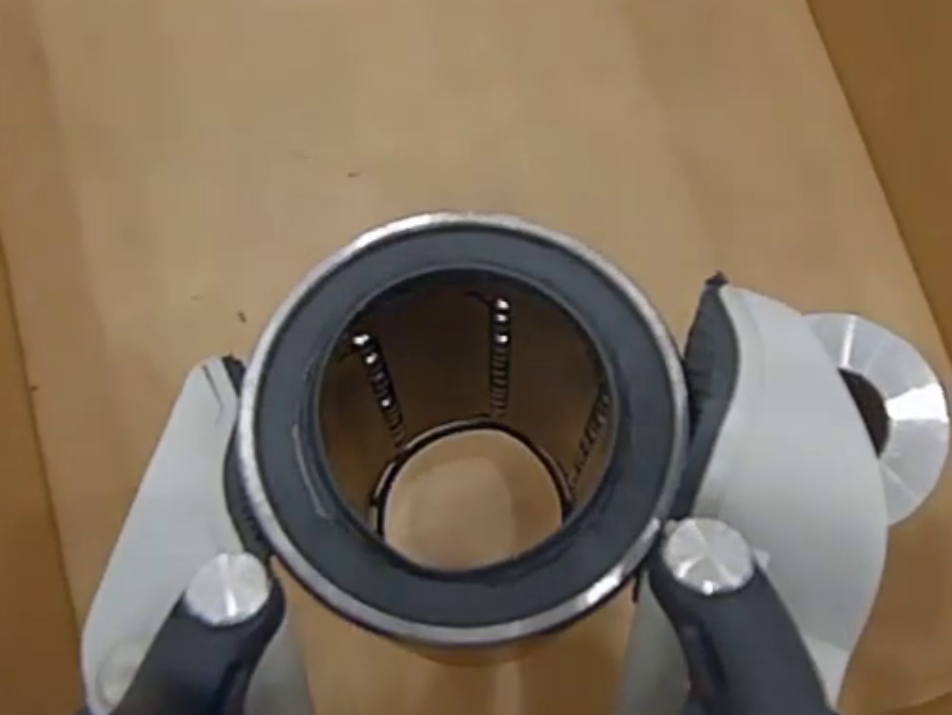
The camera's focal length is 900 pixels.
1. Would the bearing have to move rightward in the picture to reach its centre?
Yes.
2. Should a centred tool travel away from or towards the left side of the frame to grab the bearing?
Towards.
